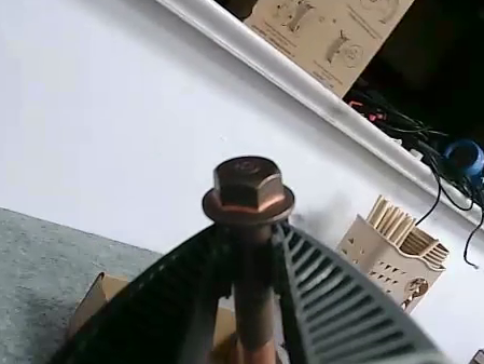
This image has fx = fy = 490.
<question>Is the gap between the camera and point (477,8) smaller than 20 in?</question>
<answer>no</answer>
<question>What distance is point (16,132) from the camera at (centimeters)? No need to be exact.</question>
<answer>45 cm</answer>
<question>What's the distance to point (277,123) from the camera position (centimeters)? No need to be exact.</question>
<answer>58 cm</answer>
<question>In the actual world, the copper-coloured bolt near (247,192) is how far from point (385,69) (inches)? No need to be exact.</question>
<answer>35 in</answer>
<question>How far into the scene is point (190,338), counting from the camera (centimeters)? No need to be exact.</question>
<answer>9 cm</answer>
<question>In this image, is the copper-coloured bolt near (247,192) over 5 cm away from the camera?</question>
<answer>yes</answer>
